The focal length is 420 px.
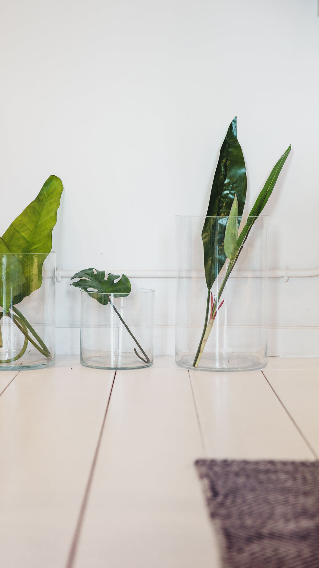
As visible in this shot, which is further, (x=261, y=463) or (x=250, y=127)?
(x=250, y=127)

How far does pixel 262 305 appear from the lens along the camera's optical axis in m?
0.99

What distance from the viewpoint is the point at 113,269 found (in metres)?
1.11

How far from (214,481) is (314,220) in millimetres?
821

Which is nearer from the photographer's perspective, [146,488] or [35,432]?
[146,488]

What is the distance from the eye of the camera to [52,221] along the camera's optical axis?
1.00 meters

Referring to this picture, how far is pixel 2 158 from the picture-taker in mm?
1107

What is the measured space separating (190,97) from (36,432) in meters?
0.89

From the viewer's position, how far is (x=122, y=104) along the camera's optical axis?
3.61ft

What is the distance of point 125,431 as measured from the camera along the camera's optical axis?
0.62 m

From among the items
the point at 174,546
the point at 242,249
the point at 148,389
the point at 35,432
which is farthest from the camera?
the point at 242,249

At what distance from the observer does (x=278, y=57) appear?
43.1 inches

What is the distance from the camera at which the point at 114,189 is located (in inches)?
43.6

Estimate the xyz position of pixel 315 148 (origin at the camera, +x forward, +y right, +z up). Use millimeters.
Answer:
(1098, 407, 351)

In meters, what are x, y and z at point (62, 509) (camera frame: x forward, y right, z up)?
(0.42, -0.10, -0.22)

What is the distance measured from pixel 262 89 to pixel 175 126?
0.25 meters

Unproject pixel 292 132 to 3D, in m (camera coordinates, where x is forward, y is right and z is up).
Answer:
(1.10, 0.35, 0.39)

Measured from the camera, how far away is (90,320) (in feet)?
3.19

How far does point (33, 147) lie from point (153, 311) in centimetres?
53

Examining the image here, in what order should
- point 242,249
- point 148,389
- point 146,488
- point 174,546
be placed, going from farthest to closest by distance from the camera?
point 242,249, point 148,389, point 146,488, point 174,546

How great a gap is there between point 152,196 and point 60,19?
1.69 ft

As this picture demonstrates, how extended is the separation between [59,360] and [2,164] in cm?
53

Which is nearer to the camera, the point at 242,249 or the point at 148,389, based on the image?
the point at 148,389
